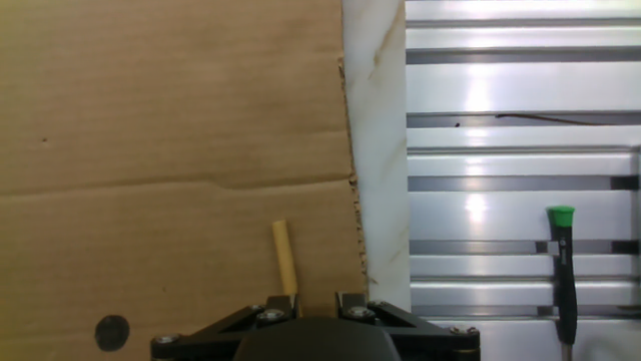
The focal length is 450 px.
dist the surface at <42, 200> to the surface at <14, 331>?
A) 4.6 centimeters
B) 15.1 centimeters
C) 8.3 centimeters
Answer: C
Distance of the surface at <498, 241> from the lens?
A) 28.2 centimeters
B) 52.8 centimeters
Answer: A
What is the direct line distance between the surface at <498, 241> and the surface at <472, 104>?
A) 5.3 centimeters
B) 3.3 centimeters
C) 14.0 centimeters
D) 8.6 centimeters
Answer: D
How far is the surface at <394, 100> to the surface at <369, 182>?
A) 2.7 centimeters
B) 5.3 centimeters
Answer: B
